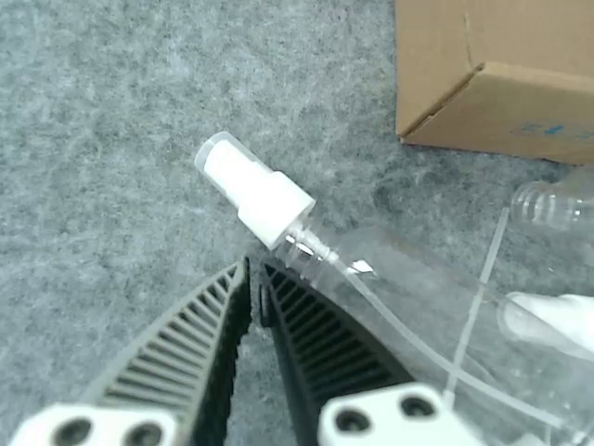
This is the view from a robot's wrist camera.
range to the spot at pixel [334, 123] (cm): 15.5
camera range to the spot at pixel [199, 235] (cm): 14.3
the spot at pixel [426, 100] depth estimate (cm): 13.9
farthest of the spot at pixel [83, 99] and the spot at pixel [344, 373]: spot at pixel [83, 99]
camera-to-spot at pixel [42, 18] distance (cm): 14.9
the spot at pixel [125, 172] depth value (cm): 14.3
